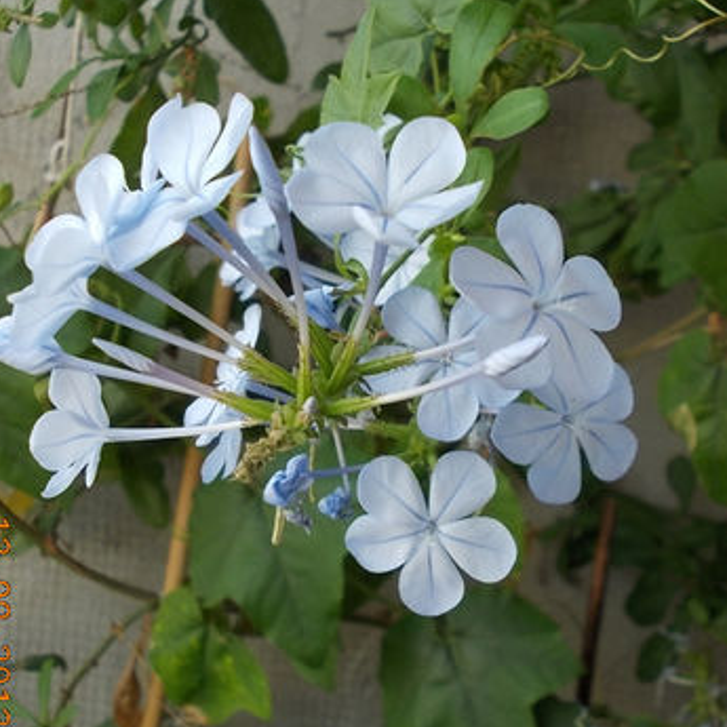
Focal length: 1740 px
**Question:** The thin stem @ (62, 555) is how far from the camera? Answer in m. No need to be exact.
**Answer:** roughly 0.42 m

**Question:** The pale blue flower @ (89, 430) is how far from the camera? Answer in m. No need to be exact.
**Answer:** roughly 0.28 m

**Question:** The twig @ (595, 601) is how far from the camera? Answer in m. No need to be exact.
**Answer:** roughly 0.46 m

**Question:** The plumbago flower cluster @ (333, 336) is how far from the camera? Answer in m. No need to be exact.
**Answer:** roughly 0.28 m

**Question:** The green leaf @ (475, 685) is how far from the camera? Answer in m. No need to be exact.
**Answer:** roughly 0.42 m

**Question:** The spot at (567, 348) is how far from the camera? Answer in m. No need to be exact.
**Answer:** roughly 0.26 m

